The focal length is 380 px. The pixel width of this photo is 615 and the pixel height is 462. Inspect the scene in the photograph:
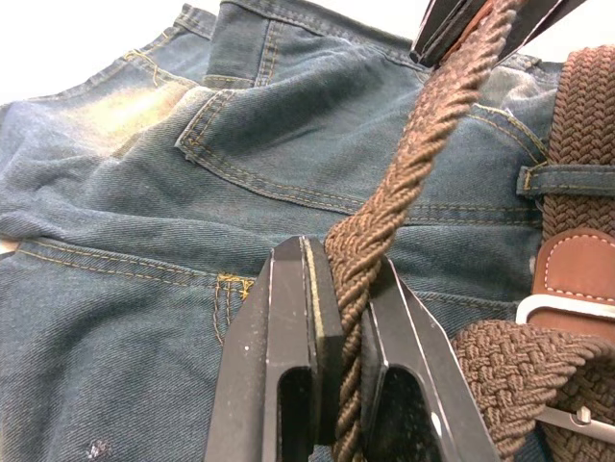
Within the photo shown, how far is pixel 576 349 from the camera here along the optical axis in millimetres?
82

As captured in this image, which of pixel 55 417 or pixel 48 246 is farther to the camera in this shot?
pixel 48 246

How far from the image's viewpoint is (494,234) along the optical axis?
0.517ft

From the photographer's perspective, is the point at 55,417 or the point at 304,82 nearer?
the point at 55,417

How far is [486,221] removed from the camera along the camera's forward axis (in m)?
0.167

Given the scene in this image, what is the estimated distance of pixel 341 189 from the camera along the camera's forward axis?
19.7cm

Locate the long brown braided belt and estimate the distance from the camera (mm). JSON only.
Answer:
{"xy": [423, 135], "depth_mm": 71}

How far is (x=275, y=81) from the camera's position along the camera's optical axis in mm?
243

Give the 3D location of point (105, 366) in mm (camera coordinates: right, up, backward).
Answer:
(-80, -56, -154)

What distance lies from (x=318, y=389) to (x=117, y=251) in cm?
15.4

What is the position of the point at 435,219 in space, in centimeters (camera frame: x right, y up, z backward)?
(6.1, 0.4, -17.2)

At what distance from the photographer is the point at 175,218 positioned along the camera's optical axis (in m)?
0.198

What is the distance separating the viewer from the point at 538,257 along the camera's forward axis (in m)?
0.141

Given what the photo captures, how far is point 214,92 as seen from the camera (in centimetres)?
22.7

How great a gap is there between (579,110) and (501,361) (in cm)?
13.6

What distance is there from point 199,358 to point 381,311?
0.110 metres

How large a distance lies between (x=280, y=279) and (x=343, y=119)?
178mm
